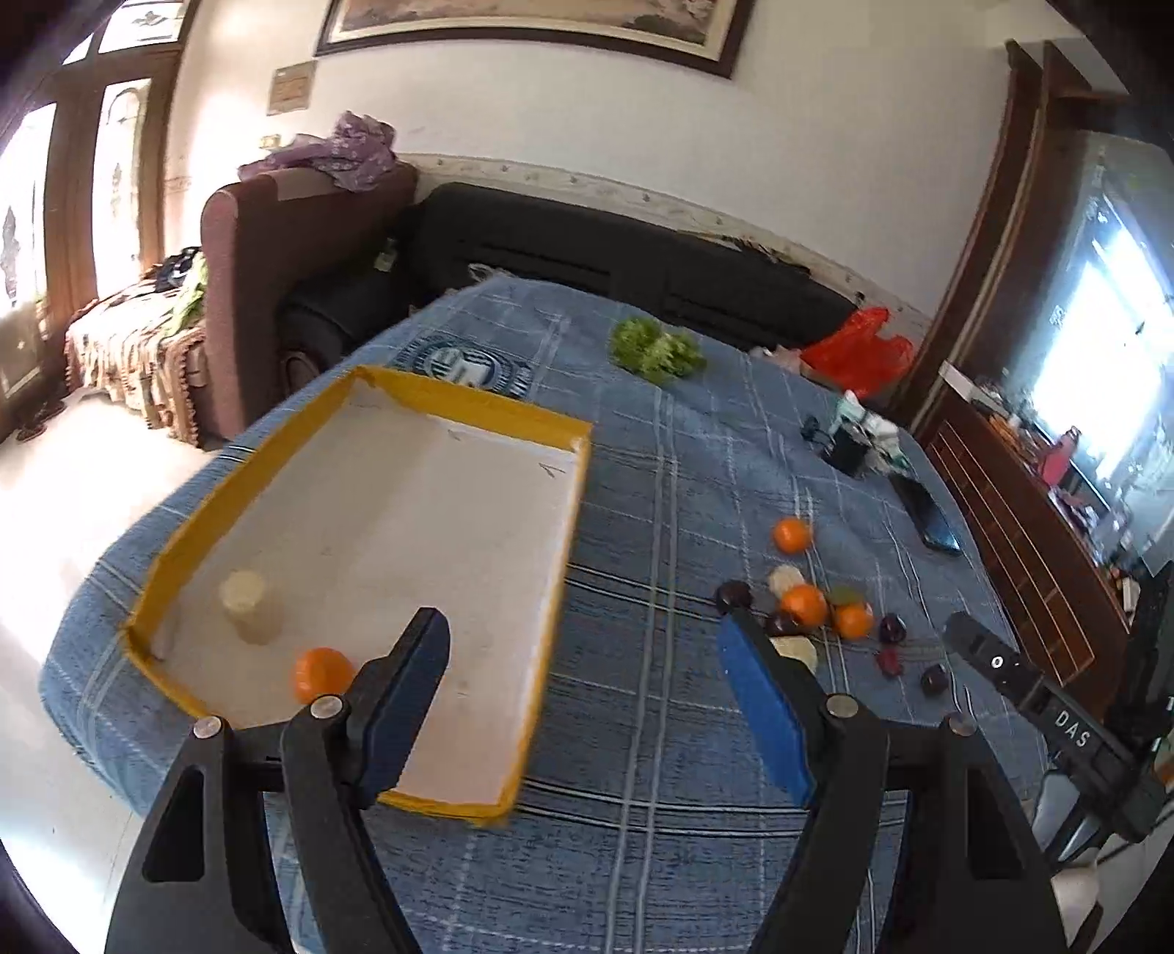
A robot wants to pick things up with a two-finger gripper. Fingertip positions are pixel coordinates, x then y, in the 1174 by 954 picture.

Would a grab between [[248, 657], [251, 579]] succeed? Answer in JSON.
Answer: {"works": true}

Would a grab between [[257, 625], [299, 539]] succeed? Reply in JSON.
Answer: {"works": false, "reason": "finger_hits_object"}

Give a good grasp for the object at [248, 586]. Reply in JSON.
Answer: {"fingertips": [[220, 636], [290, 594]]}

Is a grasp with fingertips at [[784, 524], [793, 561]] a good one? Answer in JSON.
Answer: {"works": true}

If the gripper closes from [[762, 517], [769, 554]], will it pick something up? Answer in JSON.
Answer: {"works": false, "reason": "slips"}

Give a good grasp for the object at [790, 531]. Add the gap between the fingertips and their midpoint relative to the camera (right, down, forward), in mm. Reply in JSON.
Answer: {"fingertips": [[771, 522], [803, 561]], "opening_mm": 51, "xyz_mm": [187, 43, 386]}

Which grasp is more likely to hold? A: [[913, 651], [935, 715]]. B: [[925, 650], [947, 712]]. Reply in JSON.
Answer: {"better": "B", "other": "slips"}

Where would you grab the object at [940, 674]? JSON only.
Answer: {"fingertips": [[913, 680], [950, 678]]}

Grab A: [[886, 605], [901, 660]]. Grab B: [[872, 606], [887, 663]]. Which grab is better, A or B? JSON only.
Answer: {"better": "A", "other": "slips"}

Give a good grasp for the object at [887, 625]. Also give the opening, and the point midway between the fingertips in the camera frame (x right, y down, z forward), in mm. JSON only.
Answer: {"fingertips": [[889, 607], [892, 658]], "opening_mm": 62, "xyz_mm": [273, 122, 322]}

